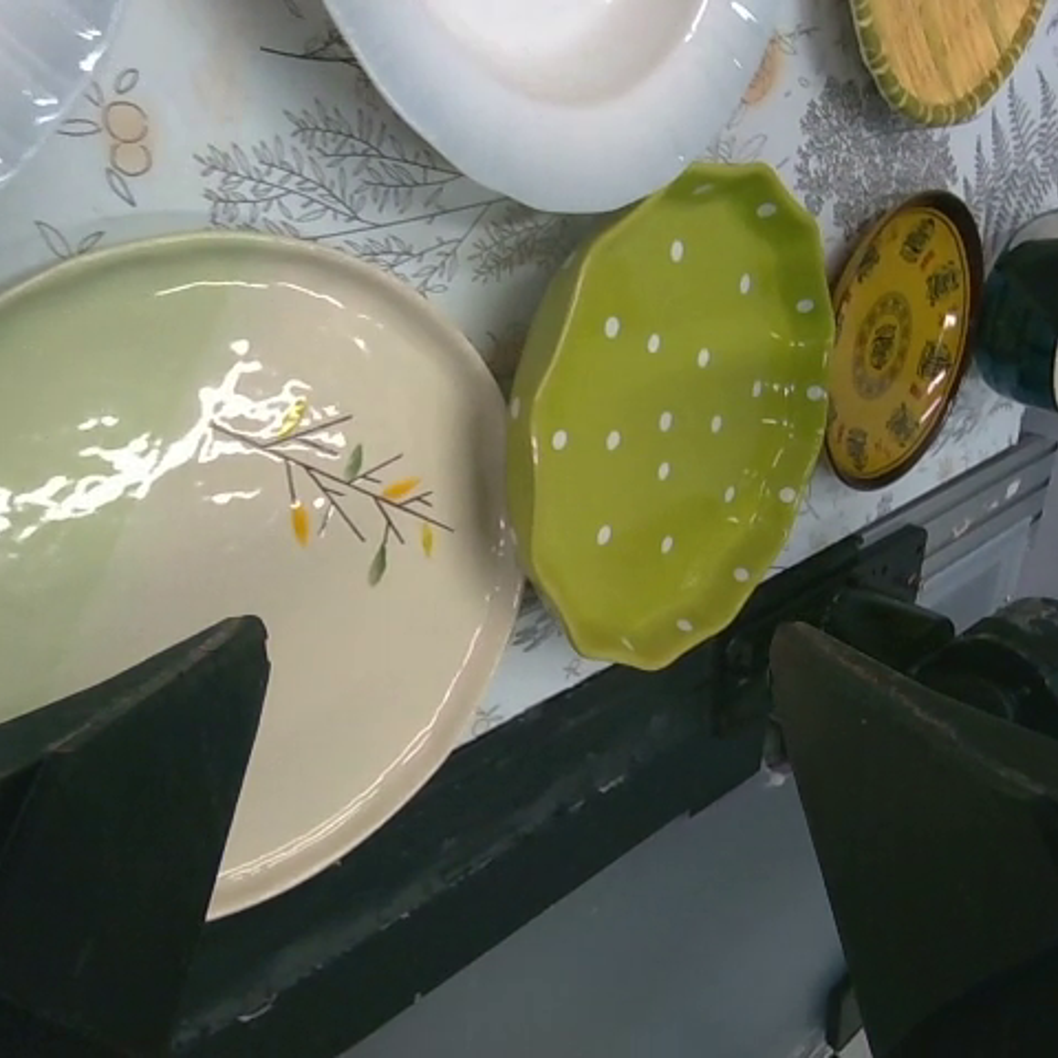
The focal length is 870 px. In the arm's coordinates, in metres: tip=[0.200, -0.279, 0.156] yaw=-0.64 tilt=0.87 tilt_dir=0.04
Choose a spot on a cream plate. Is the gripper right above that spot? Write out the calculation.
Cream plate: at (186, 430)
Going straight down, the gripper lands at: (210, 475)
Gap right in the image ≈ -0.005 m
Gap up in the image ≈ 0.014 m
Image right, in the arm's axes = (cos(yaw), sin(yaw)) = (cos(-0.64), sin(-0.64)) = (0.802, -0.597)
Image up, in the arm's axes = (-sin(yaw), cos(yaw)) = (0.597, 0.802)
Move = gap right × image right + gap up × image up = -0.005 × (0.802, -0.597) + 0.014 × (0.597, 0.802) = (0.004, 0.014) m
Goal = tip + move = (0.200, -0.279) + (0.004, 0.014) = (0.204, -0.265) m
Length of the move = √(0.004² + 0.014²) = 0.015 m
Lined up (within 0.02 m)? 0.015 < 0.02, so yes
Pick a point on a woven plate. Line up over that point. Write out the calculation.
Woven plate: at (942, 56)
Going straight down, the gripper lands at: (210, 475)
Gap right in the image ≈ 0.342 m
Gap up in the image ≈ 0.131 m
Image right, in the arm's axes = (cos(yaw), sin(yaw)) = (cos(-0.64), sin(-0.64)) = (0.802, -0.597)
Image up, in the arm's axes = (-sin(yaw), cos(yaw)) = (0.597, 0.802)
Move = gap right × image right + gap up × image up = 0.342 × (0.802, -0.597) + 0.131 × (0.597, 0.802) = (0.352, -0.099) m
Goal = tip + move = (0.200, -0.279) + (0.352, -0.099) = (0.552, -0.378) m
Length of the move = √(0.352² + (-0.099)²) = 0.366 m
Already lined up (within 0.02 m)? 0.366 ≥ 0.02, so no
